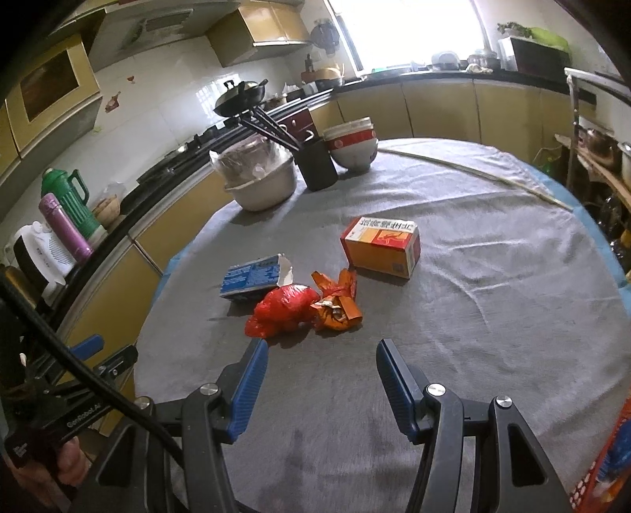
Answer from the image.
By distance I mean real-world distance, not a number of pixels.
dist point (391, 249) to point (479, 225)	0.156m
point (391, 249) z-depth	0.248m
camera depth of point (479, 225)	0.279m
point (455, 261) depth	0.257m
